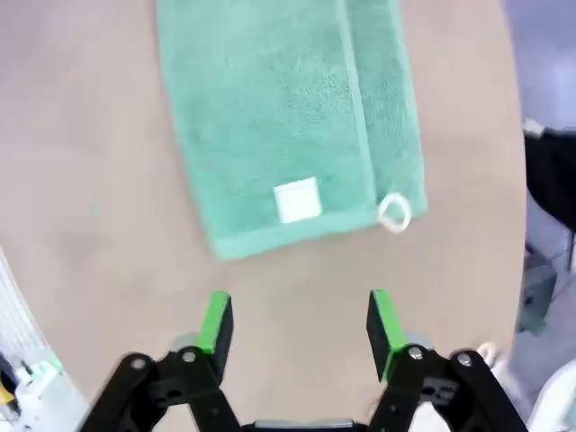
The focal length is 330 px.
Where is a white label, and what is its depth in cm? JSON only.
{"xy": [297, 198], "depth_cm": 27.4}
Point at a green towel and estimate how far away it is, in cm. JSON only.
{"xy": [291, 92], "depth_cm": 24.6}
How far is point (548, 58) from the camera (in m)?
1.01
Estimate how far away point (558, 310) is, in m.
1.46
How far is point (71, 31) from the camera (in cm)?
21.4
